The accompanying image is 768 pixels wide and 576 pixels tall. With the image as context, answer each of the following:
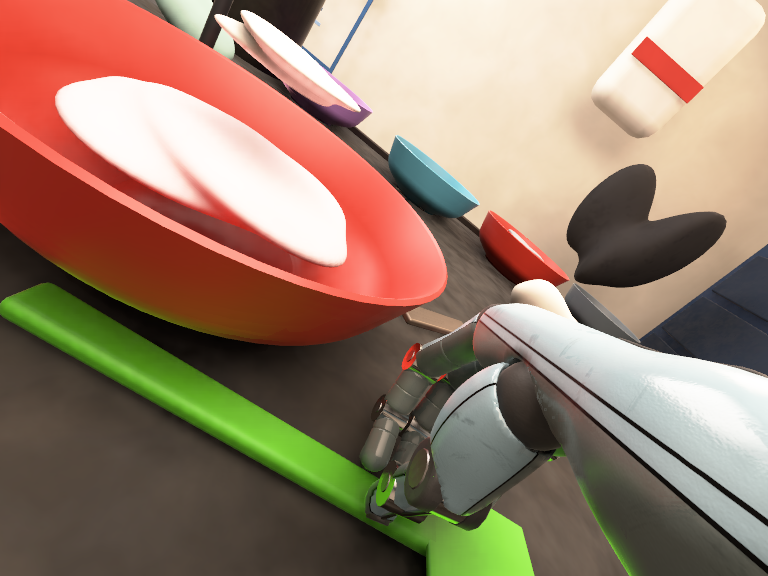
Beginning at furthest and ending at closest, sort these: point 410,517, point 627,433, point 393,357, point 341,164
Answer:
point 341,164 → point 393,357 → point 410,517 → point 627,433

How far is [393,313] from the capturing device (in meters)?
0.18

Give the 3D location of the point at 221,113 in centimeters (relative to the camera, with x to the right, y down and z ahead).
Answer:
(-11.3, -12.1, 25.0)

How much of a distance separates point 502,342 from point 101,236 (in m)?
0.13

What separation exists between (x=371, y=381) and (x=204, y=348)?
0.12 m

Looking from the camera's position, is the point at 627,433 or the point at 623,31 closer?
the point at 627,433

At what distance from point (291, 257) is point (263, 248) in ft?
0.08

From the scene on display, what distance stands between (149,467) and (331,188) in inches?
11.22

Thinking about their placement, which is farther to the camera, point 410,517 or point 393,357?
point 393,357

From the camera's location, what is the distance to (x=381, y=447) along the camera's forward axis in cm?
18.2

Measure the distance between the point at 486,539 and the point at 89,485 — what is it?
0.19 m

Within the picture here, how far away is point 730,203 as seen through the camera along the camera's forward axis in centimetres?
202.3

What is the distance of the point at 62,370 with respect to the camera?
0.474ft

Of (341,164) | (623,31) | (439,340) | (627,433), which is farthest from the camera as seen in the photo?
(623,31)

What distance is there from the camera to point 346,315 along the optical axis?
0.509 feet

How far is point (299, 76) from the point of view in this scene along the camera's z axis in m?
0.17

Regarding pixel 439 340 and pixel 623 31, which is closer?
pixel 439 340

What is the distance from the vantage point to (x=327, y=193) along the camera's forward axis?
0.30 metres

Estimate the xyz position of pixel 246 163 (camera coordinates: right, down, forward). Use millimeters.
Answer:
(-78, -70, 204)

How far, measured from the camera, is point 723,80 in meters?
1.85

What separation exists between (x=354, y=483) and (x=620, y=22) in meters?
2.54

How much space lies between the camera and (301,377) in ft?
0.73

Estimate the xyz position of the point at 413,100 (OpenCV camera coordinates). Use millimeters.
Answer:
(178, -1133, 2179)
